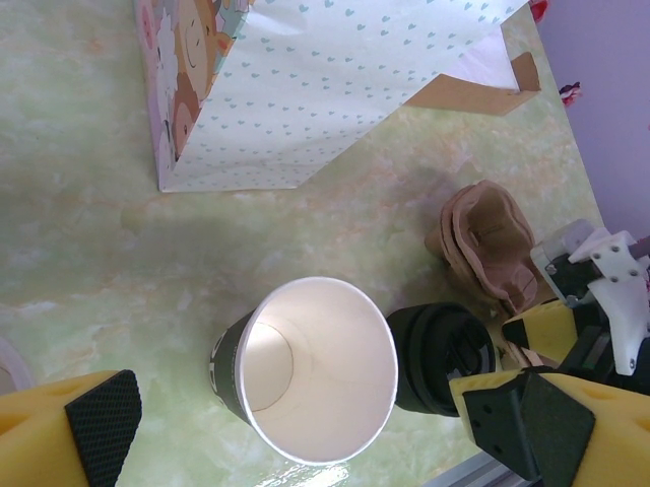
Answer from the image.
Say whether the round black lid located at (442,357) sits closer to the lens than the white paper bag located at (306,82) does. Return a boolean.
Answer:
False
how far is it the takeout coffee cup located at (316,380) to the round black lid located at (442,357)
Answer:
Roughly 9.5 centimetres.
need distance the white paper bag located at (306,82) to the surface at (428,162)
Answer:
Roughly 27.8 centimetres.
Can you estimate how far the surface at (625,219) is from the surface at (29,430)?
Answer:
Roughly 79.3 centimetres.
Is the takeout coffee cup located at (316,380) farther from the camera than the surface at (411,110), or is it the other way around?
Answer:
The surface at (411,110).
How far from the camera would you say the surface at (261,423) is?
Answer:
Roughly 27.0 centimetres.
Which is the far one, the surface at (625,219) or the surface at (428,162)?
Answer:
The surface at (625,219).
